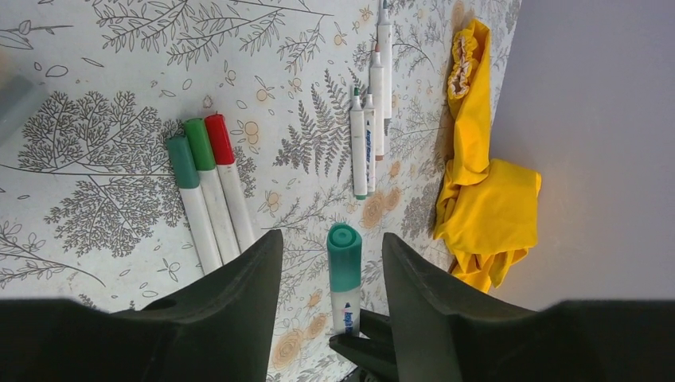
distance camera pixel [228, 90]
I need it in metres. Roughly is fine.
around 0.22 m
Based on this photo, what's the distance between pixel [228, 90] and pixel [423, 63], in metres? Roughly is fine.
around 0.26 m
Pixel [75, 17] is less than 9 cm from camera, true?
no
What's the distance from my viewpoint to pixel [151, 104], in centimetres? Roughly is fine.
around 18 cm
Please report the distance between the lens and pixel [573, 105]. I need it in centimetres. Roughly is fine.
around 60 cm
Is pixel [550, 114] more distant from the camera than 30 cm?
yes
